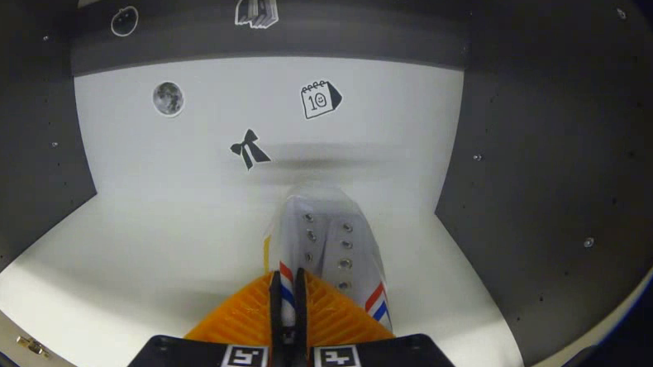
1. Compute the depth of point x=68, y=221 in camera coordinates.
approximately 22.0 cm
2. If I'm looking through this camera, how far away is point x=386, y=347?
approximately 7.1 cm
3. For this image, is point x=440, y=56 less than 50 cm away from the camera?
yes
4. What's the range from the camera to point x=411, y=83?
approximately 24.8 cm
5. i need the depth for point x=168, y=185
approximately 28.8 cm
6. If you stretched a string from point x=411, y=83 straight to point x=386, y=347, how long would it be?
approximately 26.0 cm
